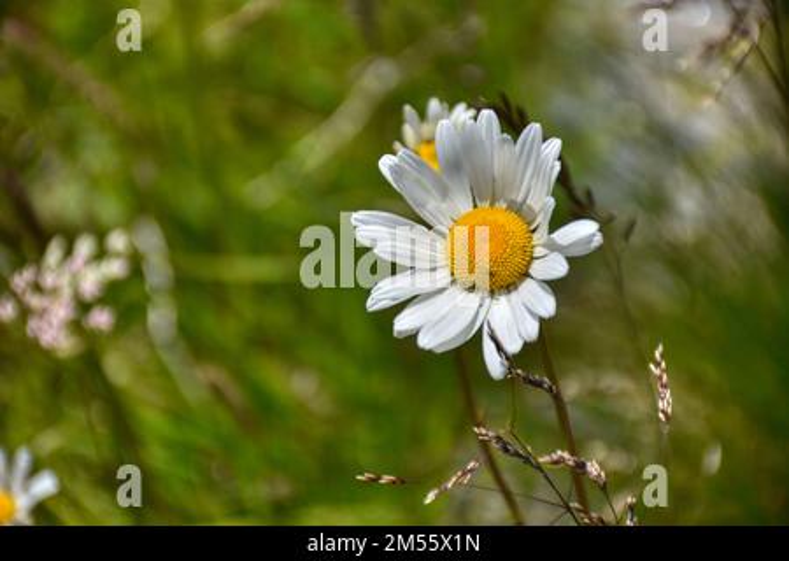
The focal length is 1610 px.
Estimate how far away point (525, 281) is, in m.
0.294
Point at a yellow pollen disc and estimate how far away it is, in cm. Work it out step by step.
Location: (490, 249)
Edge pixels: (449, 260), (532, 237)
Size in the image = √((532 - 449)² + (260 - 237)²) = 86 px
Physical size ≈ 1.6 cm
Distance from the camera = focal length × physical size / size in the image = 1610 × 1.6 / 86 = 30.0 cm
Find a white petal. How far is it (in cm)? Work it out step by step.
Location: (453, 165)
Edge pixels: (442, 121), (463, 211)
Size in the image = √((463 - 442)² + (211 - 121)²) = 92 px
Physical size ≈ 1.7 cm
Distance from the camera = focal length × physical size / size in the image = 1610 × 1.7 / 92 = 29.8 cm
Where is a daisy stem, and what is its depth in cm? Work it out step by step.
Location: (563, 418)
Edge pixels: (542, 326), (586, 511)
Size in the image = √((586 - 542)² + (511 - 326)²) = 190 px
Physical size ≈ 3.5 cm
Distance from the camera = focal length × physical size / size in the image = 1610 × 3.5 / 190 = 29.7 cm
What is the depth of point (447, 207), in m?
0.310
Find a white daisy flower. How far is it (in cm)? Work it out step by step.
Location: (474, 237)
Edge pixels: (449, 349), (495, 114)
Size in the image = √((495 - 449)² + (349 - 114)²) = 239 px
Physical size ≈ 4.4 cm
Distance from the camera = focal length × physical size / size in the image = 1610 × 4.4 / 239 = 29.6 cm
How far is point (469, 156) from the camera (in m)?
0.302
